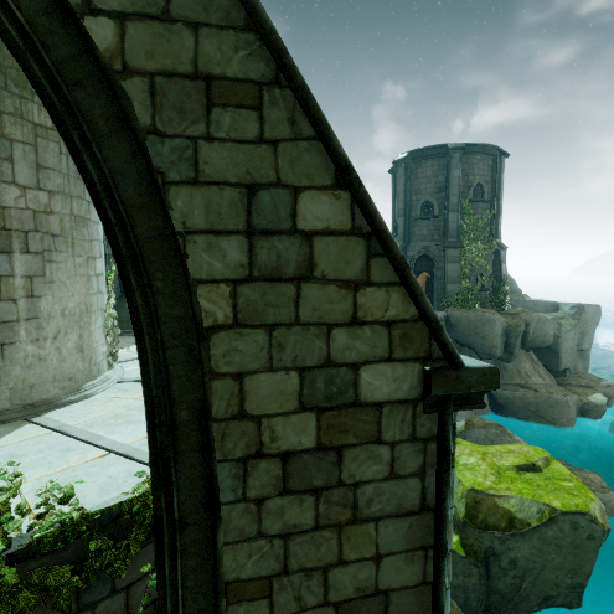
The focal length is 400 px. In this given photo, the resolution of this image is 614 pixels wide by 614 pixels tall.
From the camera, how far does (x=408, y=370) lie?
288 cm

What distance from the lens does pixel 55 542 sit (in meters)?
3.49

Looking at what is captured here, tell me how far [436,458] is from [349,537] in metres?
0.87

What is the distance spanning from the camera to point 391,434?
289 cm

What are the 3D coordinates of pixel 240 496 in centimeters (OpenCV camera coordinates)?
(-45, 128, 266)

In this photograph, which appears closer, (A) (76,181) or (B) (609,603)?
(A) (76,181)

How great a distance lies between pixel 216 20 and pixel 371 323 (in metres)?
2.11

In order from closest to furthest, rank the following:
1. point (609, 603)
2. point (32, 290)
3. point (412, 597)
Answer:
point (412, 597) → point (32, 290) → point (609, 603)

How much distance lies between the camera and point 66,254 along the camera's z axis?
768 centimetres

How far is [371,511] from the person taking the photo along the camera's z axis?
2912 millimetres

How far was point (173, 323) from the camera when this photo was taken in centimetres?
252

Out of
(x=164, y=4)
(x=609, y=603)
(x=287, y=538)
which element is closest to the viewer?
(x=164, y=4)

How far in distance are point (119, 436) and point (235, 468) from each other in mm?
4269

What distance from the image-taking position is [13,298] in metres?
6.81

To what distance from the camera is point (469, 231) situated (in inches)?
924

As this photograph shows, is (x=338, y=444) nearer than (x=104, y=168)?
No

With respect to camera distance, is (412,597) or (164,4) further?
(412,597)

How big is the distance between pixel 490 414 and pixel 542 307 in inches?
432

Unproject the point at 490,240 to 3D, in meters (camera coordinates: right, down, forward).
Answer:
(10.92, -3.97, 23.73)

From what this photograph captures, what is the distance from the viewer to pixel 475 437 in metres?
13.5

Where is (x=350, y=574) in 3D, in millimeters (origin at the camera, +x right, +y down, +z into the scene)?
(324, 1987, 2918)

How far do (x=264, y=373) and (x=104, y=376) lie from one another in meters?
7.58

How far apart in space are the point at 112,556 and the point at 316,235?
3.56 meters
